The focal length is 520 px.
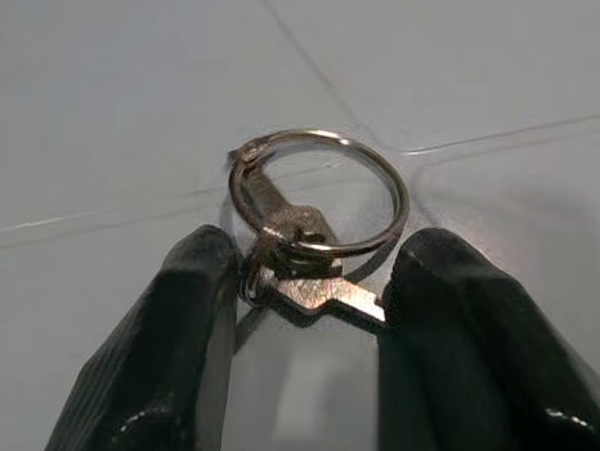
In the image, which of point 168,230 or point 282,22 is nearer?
point 168,230

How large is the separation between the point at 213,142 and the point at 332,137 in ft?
0.100

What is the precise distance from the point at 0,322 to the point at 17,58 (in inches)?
3.50

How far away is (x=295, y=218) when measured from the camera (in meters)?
0.116

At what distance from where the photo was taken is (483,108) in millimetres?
147

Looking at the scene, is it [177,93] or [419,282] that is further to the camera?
[177,93]

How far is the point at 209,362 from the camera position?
6.8 centimetres

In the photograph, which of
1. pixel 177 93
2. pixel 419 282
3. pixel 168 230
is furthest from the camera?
pixel 177 93

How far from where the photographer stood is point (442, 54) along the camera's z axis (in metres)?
0.162

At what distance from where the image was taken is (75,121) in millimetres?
135

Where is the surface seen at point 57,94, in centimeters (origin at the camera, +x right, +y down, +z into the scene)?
(-6.7, -3.6, 14.2)

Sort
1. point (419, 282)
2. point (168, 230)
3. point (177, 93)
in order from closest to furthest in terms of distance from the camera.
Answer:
point (419, 282)
point (168, 230)
point (177, 93)

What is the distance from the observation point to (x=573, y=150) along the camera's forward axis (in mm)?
139

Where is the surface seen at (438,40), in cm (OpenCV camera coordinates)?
(4.3, -5.8, 16.7)

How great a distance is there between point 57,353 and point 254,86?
0.288 ft

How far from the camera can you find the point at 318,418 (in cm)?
9.2

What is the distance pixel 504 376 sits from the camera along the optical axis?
0.064 meters

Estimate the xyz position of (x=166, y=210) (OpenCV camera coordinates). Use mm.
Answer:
(-30, -3, 118)

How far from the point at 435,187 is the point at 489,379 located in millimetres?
68

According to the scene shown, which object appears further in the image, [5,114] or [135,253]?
[5,114]

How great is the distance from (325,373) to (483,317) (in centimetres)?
3.6

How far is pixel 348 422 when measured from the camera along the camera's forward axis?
91 mm
